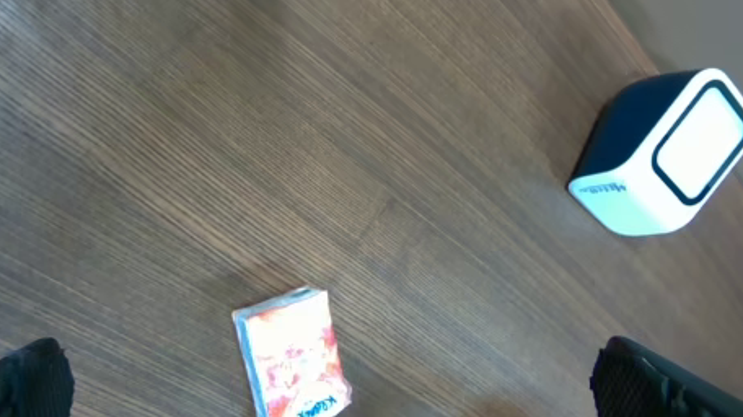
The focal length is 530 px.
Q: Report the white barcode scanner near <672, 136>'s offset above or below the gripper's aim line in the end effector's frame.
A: down: 7.0 cm
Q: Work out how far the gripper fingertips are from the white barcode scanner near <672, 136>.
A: 39.4 cm
